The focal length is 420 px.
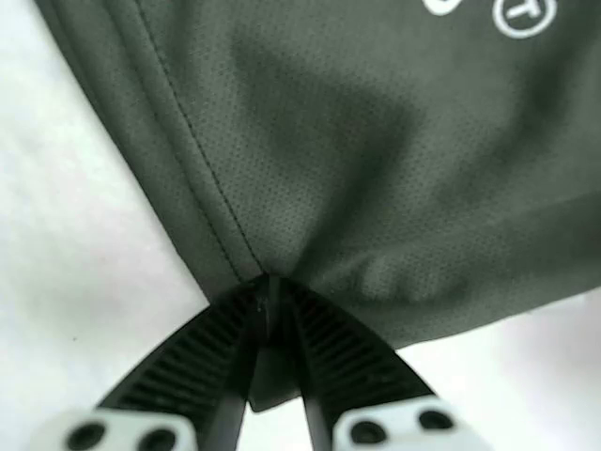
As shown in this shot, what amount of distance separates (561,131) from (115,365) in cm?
14.2

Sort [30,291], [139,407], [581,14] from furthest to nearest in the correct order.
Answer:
[30,291] → [581,14] → [139,407]

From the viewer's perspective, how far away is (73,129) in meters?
0.11

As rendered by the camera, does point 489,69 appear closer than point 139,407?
No

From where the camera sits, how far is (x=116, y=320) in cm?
12.8

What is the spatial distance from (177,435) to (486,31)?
110 millimetres

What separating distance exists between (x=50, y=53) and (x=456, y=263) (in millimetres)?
117

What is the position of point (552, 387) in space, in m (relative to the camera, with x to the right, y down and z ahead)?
(0.078, 0.050, 0.130)

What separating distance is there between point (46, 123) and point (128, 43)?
0.03 m

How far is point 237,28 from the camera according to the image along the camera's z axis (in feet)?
0.33

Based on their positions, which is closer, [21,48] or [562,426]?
[21,48]

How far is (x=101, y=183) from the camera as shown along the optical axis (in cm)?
11.4

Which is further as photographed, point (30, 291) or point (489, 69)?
point (30, 291)

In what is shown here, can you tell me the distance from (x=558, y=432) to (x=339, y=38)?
137 mm

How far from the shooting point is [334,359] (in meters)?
0.09

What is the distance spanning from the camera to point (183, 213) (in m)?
0.12

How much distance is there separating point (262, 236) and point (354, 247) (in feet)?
0.08

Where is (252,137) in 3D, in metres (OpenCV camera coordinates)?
(-0.012, -0.023, 0.110)

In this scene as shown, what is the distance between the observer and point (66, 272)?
0.12m

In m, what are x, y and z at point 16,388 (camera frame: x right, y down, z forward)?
(-0.092, 0.053, 0.137)

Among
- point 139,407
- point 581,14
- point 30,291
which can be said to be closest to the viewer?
point 139,407

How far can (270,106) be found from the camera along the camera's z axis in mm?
107

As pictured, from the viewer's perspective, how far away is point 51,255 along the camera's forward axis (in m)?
0.12
